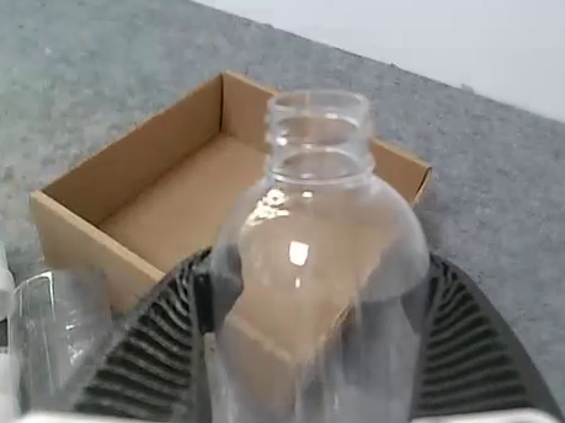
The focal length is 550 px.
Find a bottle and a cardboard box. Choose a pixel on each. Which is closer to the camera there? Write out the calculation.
Bottle: at (321, 256), depth: about 10.5 cm
Cardboard box: at (143, 204), depth: about 33.4 cm
Depths: 10.5 < 33.4
Answer: bottle
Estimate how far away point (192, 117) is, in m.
0.36
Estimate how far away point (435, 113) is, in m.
0.45
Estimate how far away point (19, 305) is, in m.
0.27
